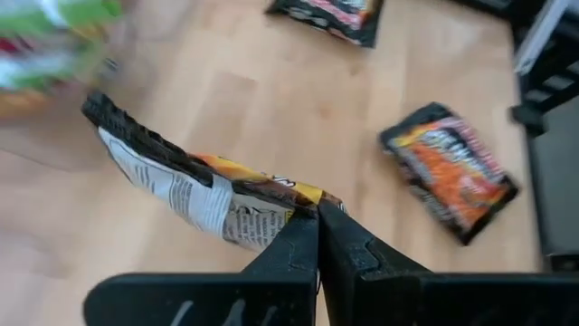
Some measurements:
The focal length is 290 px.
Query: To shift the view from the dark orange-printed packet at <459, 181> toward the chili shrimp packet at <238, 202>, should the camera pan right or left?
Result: left
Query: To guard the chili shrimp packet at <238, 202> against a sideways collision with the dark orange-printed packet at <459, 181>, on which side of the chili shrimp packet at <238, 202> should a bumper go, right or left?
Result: right
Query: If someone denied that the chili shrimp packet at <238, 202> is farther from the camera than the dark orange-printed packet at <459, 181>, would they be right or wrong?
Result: right
